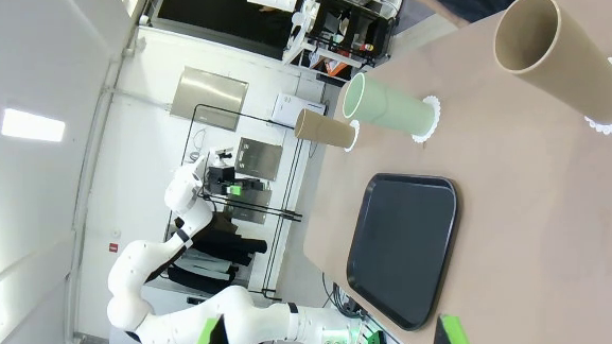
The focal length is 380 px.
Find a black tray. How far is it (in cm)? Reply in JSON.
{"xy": [404, 235], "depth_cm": 70.3}
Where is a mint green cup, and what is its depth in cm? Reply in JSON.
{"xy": [370, 102], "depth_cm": 64.1}
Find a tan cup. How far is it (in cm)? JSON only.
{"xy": [571, 70], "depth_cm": 25.9}
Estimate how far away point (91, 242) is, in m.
4.24
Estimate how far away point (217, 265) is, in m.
4.33
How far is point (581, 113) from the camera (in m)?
0.33
